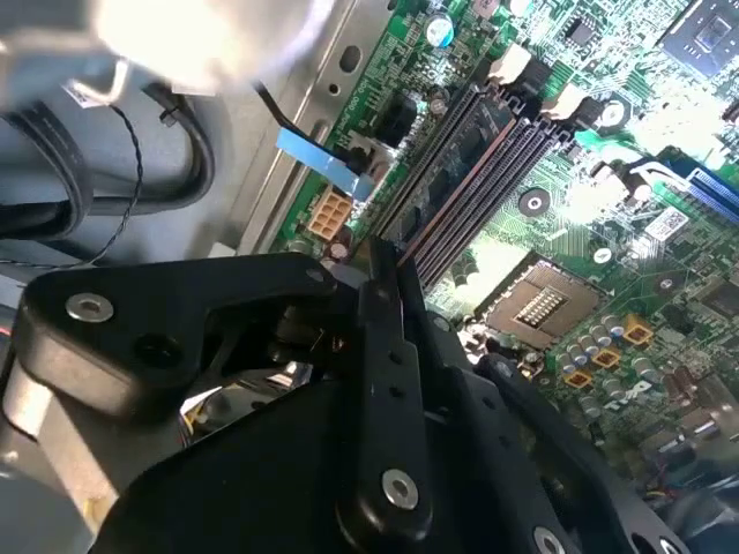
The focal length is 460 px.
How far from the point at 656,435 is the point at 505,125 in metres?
0.21

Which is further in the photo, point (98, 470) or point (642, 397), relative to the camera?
point (642, 397)

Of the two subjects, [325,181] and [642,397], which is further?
[642,397]

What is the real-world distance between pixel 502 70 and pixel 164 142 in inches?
5.15

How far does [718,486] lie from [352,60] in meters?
0.23

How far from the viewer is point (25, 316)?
0.210ft

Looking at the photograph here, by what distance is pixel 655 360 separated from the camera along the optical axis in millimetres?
227

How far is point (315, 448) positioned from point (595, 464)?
6.0cm

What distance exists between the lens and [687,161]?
0.16 m

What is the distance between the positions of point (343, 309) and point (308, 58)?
0.320ft

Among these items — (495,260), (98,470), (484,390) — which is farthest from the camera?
(495,260)

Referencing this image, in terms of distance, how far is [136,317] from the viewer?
2.84 inches

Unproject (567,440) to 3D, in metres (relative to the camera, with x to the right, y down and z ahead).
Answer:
(0.043, 0.035, 0.098)

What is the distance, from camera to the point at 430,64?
0.15 metres

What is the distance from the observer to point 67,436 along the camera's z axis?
6.4 cm

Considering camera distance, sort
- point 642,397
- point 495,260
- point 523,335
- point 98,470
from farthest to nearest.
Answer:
point 642,397 → point 523,335 → point 495,260 → point 98,470

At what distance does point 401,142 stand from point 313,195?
0.131 feet

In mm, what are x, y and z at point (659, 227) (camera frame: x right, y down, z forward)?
(117, -19, 182)

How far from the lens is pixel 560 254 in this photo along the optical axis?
191mm

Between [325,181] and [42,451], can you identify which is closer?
[42,451]

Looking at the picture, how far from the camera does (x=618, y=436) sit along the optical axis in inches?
10.38

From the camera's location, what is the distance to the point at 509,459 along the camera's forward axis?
76 mm

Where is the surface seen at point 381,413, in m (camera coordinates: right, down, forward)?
(0.002, 0.022, 0.074)
